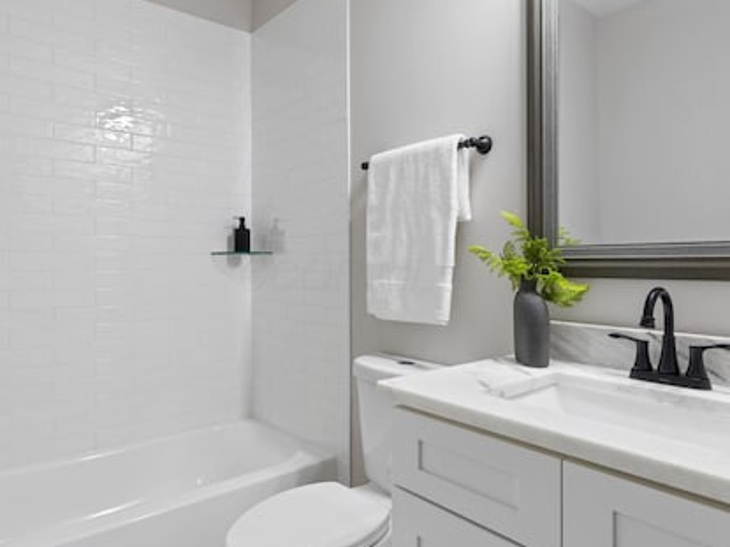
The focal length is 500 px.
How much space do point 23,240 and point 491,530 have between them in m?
1.93

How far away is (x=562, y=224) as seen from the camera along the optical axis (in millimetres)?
1340

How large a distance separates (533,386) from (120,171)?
187cm

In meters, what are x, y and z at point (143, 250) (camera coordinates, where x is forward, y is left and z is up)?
(2.20, 0.98, 0.10)

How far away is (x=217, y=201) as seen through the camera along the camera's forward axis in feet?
7.99

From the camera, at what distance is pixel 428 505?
39.1 inches

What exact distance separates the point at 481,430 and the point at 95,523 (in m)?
1.31

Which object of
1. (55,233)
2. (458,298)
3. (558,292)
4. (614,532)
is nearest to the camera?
(614,532)

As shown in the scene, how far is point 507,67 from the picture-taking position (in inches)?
57.3

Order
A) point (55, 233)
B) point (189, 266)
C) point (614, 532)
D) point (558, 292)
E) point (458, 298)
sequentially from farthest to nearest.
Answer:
point (189, 266), point (55, 233), point (458, 298), point (558, 292), point (614, 532)

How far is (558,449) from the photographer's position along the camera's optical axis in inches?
30.6

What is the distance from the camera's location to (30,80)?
75.0 inches

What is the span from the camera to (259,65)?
2486mm

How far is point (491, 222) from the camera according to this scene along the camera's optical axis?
1.51 metres

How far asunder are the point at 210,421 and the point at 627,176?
2032 mm

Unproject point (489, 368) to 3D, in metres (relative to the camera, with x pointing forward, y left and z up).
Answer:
(1.22, -0.30, -0.23)

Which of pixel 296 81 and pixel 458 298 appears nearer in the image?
pixel 458 298

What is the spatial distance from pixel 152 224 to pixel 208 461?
112cm

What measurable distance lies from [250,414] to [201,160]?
50.1 inches

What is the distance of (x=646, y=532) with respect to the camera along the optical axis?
69cm

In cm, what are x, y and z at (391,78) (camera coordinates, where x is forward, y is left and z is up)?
(182, -9, 70)

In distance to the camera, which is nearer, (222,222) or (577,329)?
(577,329)

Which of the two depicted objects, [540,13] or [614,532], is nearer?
[614,532]
